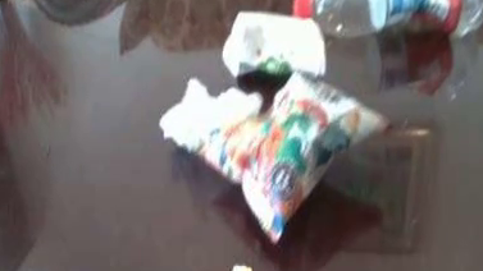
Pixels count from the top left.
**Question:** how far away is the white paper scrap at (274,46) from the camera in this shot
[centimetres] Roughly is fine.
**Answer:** 45 centimetres, roughly.

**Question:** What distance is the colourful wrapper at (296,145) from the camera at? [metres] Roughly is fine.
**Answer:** Its depth is about 0.28 metres.

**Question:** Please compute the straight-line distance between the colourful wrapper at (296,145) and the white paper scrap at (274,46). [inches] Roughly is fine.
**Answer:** approx 7 inches

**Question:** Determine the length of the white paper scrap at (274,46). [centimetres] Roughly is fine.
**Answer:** It's about 11 centimetres long.

